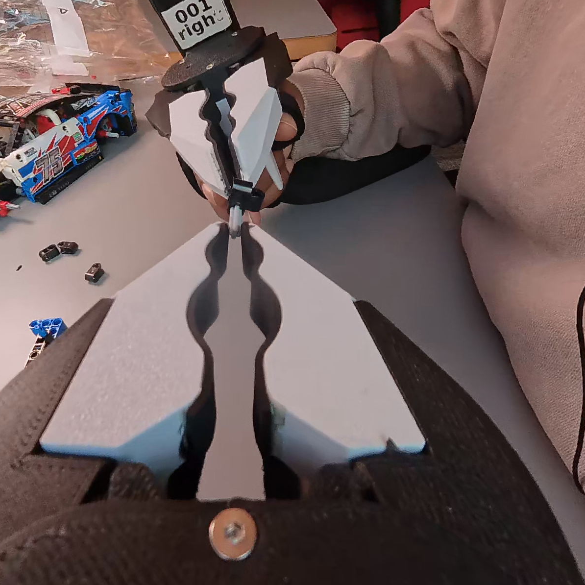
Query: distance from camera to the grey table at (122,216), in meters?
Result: Its depth is about 0.344 m.
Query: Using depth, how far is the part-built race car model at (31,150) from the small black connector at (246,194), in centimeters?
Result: It comes to 31.7 cm.
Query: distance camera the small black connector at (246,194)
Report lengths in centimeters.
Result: About 16.1 cm from the camera.
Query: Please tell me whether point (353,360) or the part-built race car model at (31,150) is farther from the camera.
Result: Farther: the part-built race car model at (31,150)
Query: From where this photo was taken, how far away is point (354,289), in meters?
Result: Close to 0.281 m.
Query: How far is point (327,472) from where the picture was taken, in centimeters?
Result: 6.5 cm from the camera.
